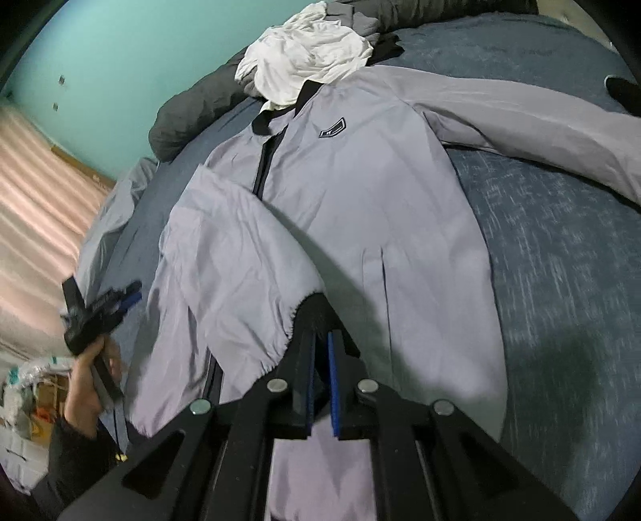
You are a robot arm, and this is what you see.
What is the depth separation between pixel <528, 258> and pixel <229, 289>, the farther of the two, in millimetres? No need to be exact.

Roughly 127 mm

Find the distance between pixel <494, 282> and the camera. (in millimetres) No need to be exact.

Roughly 133 mm

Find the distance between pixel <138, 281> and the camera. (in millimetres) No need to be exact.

Roughly 369 mm

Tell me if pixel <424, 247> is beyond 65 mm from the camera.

Yes

